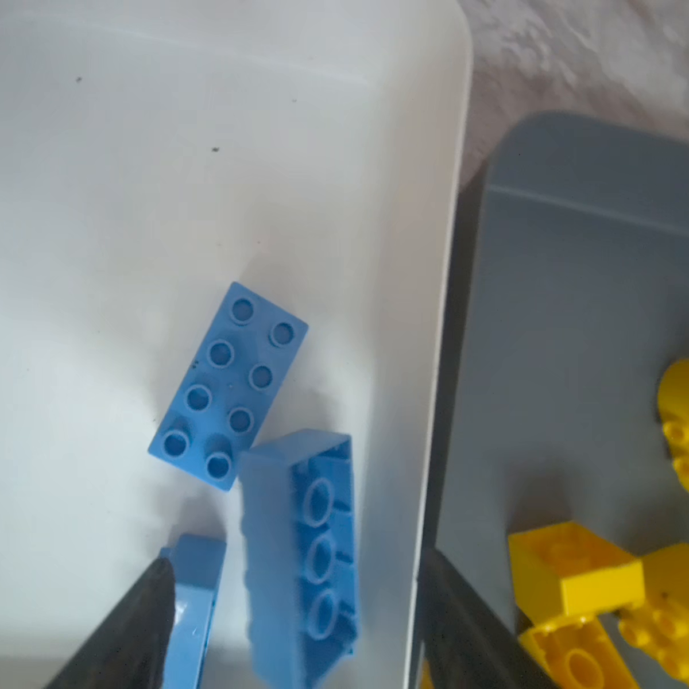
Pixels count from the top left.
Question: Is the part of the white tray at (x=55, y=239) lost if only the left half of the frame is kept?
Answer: no

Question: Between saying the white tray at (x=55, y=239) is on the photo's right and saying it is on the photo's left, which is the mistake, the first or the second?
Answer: the first

